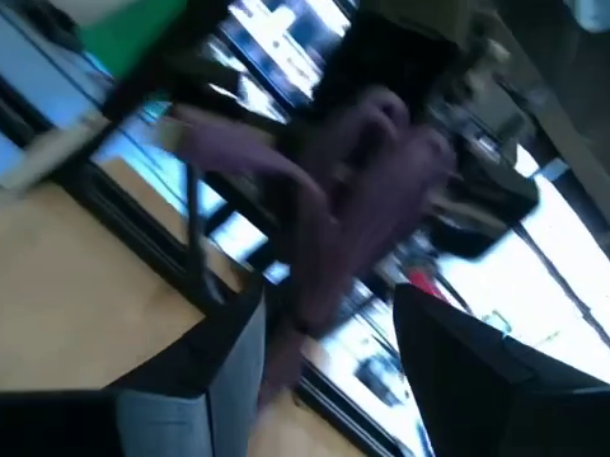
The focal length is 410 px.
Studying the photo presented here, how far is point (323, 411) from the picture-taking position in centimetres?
63.1

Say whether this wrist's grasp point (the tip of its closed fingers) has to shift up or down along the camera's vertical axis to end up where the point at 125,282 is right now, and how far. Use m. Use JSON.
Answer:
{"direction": "down", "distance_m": 0.046}

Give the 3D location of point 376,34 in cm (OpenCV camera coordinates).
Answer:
(2.9, -7.8, 16.6)

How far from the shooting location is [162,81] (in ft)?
1.53

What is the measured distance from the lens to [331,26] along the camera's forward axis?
3.17 metres

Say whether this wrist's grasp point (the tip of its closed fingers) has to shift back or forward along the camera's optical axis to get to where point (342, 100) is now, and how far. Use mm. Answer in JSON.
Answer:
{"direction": "forward", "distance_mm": 86}

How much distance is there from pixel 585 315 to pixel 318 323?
4.88 m

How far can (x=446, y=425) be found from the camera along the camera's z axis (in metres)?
0.08

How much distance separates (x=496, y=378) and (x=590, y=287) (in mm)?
4813

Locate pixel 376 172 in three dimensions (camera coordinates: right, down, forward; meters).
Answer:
(0.030, -0.024, 0.173)

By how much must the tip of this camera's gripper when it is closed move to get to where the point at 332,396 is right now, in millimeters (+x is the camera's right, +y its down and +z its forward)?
(35, 251, 549)

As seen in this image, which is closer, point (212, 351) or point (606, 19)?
point (212, 351)

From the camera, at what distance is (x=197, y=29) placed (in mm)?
448

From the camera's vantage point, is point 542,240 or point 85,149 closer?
point 85,149

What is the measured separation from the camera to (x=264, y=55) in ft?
10.70

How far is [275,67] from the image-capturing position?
10.772 ft

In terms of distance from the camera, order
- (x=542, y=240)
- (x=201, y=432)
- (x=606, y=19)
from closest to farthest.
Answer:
(x=201, y=432)
(x=606, y=19)
(x=542, y=240)

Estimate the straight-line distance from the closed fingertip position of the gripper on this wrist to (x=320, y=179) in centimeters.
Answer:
7.4

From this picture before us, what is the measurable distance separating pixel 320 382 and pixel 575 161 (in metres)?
3.57

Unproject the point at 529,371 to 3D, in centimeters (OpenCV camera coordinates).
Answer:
(3.4, 2.2, 6.3)

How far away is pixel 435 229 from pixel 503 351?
6.59 inches

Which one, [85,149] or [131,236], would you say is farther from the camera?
[131,236]

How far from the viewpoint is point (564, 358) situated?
4.28 meters

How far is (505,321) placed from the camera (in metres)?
4.14

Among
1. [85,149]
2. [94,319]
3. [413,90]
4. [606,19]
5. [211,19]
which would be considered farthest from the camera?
[606,19]

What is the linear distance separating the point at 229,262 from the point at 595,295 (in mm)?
4457

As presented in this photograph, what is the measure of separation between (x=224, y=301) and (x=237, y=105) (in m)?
0.44
